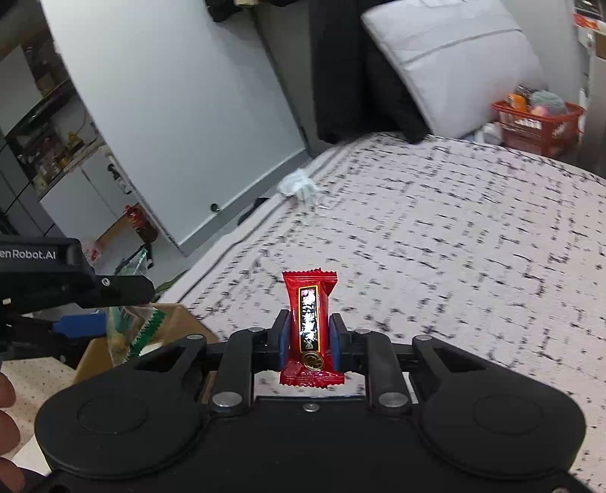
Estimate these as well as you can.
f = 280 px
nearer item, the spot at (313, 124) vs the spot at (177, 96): the spot at (177, 96)
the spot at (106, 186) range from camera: 73.6 inches
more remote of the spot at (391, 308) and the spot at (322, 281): the spot at (391, 308)
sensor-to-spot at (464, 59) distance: 14.4 inches
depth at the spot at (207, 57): 41.4 inches
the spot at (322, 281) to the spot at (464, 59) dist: 19.5 inches
